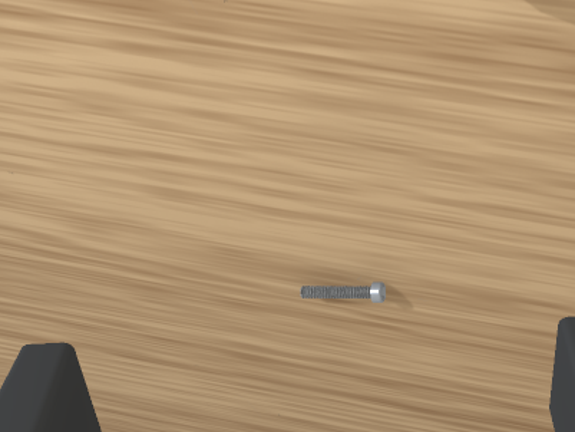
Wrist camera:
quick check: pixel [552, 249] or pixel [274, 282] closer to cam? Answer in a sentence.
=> Pixel [552, 249] is in front.
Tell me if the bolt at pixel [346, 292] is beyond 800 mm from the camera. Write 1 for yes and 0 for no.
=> 0
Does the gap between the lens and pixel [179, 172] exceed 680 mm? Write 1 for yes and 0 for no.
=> 0
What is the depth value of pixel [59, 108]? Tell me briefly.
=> 380 mm from the camera.
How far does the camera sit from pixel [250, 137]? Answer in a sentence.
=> I'd say 360 mm.
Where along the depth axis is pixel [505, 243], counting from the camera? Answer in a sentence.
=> Its depth is about 364 mm.
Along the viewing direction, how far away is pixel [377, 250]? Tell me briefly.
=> 391 mm.
